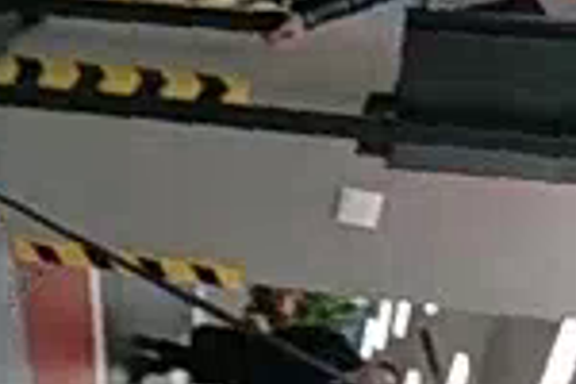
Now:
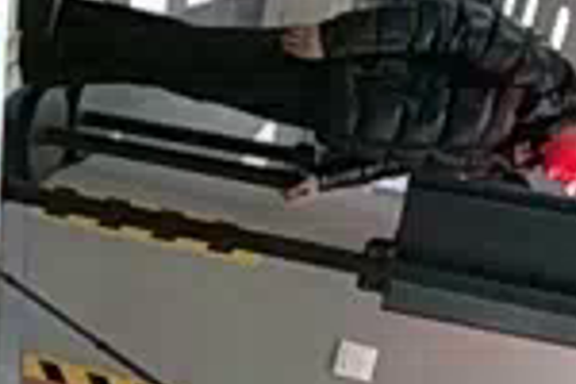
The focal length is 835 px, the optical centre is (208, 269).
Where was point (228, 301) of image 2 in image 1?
[219, 161]
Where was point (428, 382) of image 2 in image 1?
[438, 221]
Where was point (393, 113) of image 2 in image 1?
out of view
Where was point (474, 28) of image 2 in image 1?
out of view
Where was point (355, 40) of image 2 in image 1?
out of view
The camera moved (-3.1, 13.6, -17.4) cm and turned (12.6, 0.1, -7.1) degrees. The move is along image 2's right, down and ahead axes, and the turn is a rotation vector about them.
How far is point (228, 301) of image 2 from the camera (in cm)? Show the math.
In image 1: (219, 161)
Lens distortion: small
With the camera's turn undone = (219, 161) rotated by (-12.6, -0.1, 7.1) degrees = (219, 347)
Disparity in y = 347 - 301 = 46 px
Pixels from centre = 347 - 269 = 78 px
Depth = (focal length * move down - pixels from centre * move ahead) / disparity = (835 * 13.6 - 78 * (-17.4)) / 46 = (11356 - (-1357.2)) / 46 = 12713.2 / 46 = 276.4 cm
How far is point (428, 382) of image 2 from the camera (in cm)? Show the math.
In image 1: (438, 221)
Lens distortion: small
With the camera's turn undone = (438, 221) rotated by (-12.6, -0.1, 7.1) degrees = (433, 435)
Disparity in y = 435 - 382 = 53 px
Pixels from centre = 435 - 269 = 166 px
Depth = (focal length * move down - pixels from centre * move ahead) / disparity = (835 * 13.6 - 166 * (-17.4)) / 53 = (11356 - (-2888.4)) / 53 = 14244.4 / 53 = 268.8 cm
